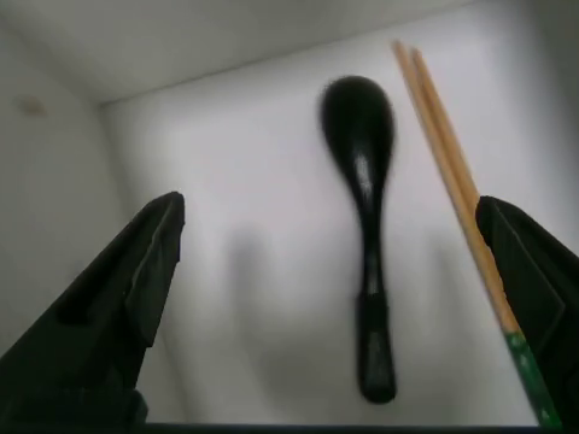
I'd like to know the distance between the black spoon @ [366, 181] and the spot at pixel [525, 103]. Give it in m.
0.108 m or so.
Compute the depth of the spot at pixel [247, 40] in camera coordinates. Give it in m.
0.196 m or so.
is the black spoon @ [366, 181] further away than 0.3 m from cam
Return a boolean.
false
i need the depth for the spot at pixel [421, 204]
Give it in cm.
Around 21.0 cm.
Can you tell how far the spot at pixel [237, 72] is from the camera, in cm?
21.7 cm from the camera.
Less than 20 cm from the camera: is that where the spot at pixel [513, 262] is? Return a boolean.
true
